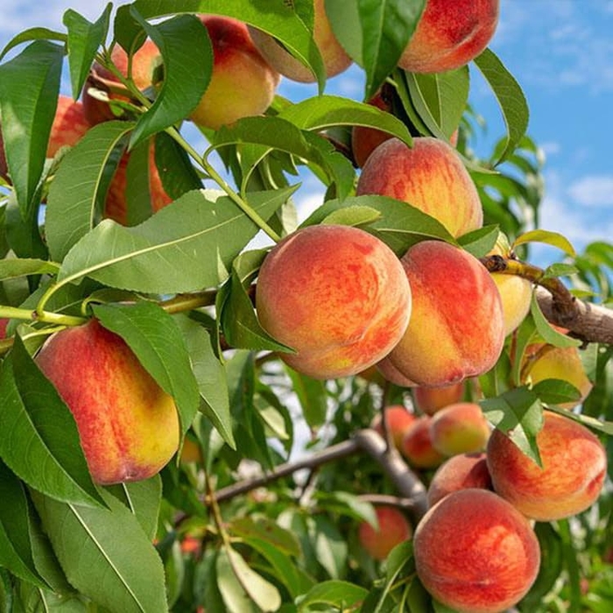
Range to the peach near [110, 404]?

~616 mm

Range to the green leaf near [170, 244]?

~642 mm

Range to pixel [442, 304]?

~694 mm

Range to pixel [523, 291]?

~789 mm

